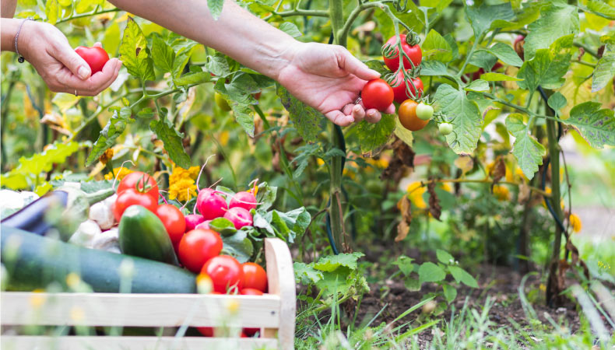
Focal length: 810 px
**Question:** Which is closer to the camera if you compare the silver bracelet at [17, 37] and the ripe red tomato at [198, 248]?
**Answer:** ripe red tomato

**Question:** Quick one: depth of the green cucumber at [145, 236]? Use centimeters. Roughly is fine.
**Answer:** 98

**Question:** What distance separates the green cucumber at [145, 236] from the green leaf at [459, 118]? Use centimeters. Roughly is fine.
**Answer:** 47

